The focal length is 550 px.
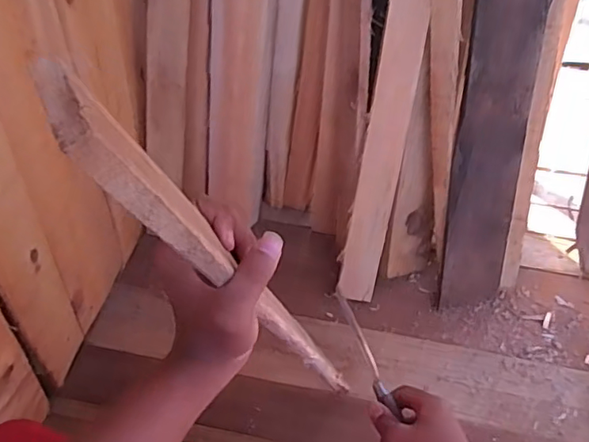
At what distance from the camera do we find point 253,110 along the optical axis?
0.876 metres

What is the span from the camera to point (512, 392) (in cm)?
77.2

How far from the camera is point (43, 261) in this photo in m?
0.643

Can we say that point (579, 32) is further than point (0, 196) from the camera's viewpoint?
Yes

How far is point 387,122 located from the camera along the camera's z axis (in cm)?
78.1

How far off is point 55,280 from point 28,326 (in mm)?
63

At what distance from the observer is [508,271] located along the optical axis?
0.875 metres

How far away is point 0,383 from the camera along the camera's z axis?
0.593 meters

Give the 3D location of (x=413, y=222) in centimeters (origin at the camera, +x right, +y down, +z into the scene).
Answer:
(18.8, 0.3, 87.3)

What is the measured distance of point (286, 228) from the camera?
3.255 ft

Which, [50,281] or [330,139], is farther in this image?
[330,139]

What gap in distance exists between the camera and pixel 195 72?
0.844 metres

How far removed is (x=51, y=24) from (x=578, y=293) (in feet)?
2.844

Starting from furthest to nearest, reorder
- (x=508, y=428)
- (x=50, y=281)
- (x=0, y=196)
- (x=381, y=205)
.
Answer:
(x=381, y=205)
(x=508, y=428)
(x=50, y=281)
(x=0, y=196)

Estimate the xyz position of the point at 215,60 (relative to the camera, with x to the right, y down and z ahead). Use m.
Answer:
(-0.122, -0.249, 0.857)

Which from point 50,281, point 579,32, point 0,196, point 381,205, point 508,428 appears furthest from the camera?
point 579,32

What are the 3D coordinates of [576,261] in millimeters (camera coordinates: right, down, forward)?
(493, 70, 965)

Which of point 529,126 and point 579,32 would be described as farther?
point 579,32

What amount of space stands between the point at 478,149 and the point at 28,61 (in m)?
0.571

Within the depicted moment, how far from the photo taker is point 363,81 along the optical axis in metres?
0.773

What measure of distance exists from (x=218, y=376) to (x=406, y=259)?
0.571 metres

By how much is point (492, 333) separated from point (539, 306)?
107 mm

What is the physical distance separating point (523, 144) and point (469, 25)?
0.601 ft
